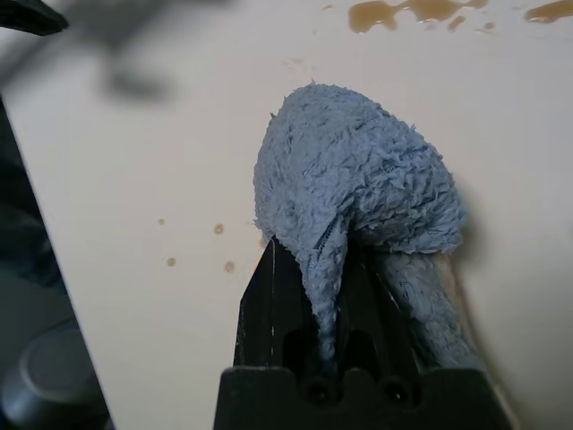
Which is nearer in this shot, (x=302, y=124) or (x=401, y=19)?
(x=302, y=124)

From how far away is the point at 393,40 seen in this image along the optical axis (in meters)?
0.16

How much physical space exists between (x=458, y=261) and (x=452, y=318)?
24mm

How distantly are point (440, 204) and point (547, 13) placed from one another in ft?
0.33

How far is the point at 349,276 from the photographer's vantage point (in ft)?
0.29

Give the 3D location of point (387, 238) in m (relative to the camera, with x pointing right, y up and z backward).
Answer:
(0.030, -0.007, -0.100)

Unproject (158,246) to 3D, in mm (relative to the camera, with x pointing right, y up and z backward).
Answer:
(-59, -15, -169)

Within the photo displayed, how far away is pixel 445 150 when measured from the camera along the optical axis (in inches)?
5.09

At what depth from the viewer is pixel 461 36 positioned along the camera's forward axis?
5.67 inches

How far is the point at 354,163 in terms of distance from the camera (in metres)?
0.09

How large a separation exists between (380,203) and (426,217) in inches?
0.65

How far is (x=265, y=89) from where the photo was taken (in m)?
0.18

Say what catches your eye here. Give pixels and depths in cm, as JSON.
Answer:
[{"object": "cloth", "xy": [358, 198], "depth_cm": 8.8}]

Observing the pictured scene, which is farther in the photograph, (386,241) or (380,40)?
(380,40)

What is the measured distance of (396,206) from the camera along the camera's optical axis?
91 mm

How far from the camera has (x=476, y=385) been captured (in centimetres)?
6.1

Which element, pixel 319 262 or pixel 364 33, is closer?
pixel 319 262

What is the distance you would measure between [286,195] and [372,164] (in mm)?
24
